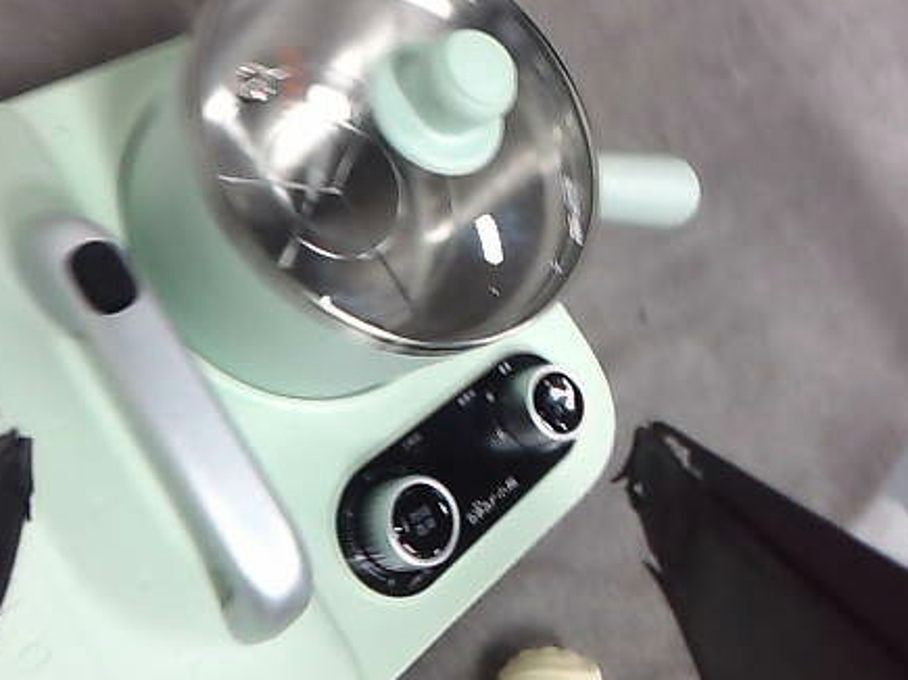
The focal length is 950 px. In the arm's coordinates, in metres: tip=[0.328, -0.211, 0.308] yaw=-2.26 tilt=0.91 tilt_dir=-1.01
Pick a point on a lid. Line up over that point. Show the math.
Lid: at (391, 130)
Where the gripper would land: (94, 617)
Offset right in the picture ≈ 0.063 m
Offset up in the picture ≈ 0.137 m
Picture right, in the arm's axes = (cos(yaw), sin(yaw)) = (cos(-2.26), sin(-2.26)) = (-0.636, -0.772)
Picture up, in the arm's axes = (-sin(yaw), cos(yaw)) = (0.772, -0.636)
Move = offset right * picture right + offset up * picture up = 0.063 * (-0.636, -0.772) + 0.137 * (0.772, -0.636) = (0.066, -0.136) m
Goal = tip + move = (0.328, -0.211) + (0.066, -0.136) = (0.394, -0.347) m
Length of the move = sqrt(0.066^2 + (-0.136)^2) = 0.151 m
Lined up to begin with (within 0.02 m)? 0.151 >= 0.02, so no
